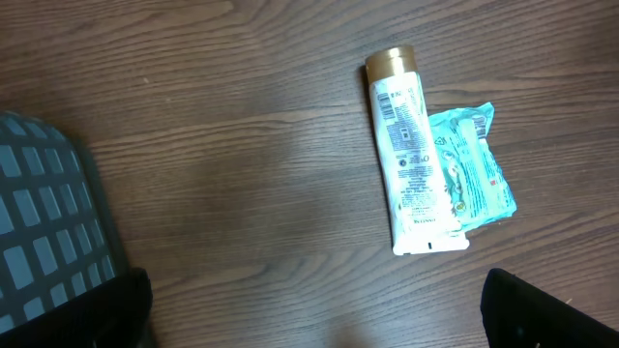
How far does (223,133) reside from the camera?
1.107ft

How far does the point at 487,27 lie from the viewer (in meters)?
0.34

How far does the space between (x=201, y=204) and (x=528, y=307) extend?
0.32 m

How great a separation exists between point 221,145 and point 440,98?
0.24 metres

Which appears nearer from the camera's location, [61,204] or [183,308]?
[61,204]

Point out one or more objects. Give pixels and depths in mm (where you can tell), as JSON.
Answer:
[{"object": "gold cap", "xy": [392, 64], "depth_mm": 293}, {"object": "teal packet", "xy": [471, 168], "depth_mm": 318}, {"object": "grey mesh basket", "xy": [48, 232]}]

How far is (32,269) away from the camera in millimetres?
197

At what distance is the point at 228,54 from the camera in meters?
0.33

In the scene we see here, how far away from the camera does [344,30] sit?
0.33 meters

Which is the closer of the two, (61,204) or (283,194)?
(61,204)

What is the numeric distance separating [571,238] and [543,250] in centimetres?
3.5

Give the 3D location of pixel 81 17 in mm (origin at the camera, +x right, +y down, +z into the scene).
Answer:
(-239, -164, 324)

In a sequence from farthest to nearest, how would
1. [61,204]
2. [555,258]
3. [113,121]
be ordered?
[555,258] → [113,121] → [61,204]

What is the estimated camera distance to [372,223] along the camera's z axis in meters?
0.35

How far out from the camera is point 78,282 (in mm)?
239

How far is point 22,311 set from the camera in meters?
0.18

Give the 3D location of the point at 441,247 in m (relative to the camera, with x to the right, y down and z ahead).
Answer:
(0.136, 0.076, 0.327)

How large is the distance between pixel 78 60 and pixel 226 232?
0.24 meters
